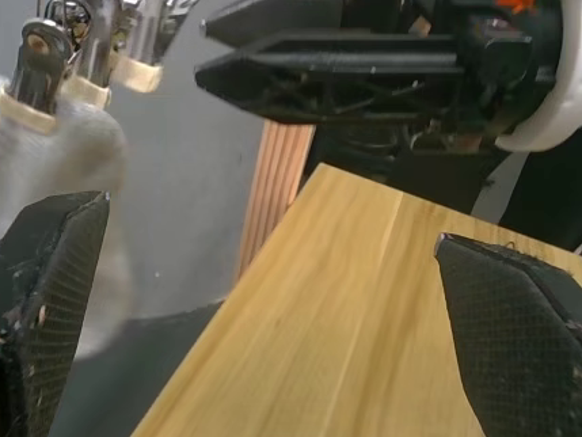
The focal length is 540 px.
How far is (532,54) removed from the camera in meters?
0.144

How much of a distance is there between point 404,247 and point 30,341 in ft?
1.528

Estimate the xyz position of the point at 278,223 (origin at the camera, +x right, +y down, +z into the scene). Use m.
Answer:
(-0.013, 0.004, 0.514)

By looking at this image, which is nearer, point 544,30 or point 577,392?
point 577,392

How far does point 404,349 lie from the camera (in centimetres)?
40.6

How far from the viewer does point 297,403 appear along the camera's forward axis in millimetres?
353

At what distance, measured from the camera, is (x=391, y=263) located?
1.588ft

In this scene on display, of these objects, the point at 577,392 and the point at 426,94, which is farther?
the point at 426,94

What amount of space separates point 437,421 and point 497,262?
301mm

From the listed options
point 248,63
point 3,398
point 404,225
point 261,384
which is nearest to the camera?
point 3,398

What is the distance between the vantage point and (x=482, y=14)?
143 millimetres

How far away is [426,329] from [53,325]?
389 mm

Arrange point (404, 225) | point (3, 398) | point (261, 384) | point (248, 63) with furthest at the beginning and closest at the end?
1. point (404, 225)
2. point (261, 384)
3. point (248, 63)
4. point (3, 398)

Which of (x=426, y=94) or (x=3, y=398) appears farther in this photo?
(x=426, y=94)

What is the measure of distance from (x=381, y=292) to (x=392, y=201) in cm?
14.6

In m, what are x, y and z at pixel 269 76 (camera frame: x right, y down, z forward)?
(-0.006, -0.037, 0.140)

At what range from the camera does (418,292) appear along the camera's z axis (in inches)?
18.09

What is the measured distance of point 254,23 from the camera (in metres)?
0.181

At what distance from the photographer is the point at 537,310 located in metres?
0.079

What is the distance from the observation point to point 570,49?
145 millimetres

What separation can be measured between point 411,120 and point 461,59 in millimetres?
21

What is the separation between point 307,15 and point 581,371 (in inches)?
5.70

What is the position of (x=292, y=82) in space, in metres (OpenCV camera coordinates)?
(0.000, -0.036, 0.140)
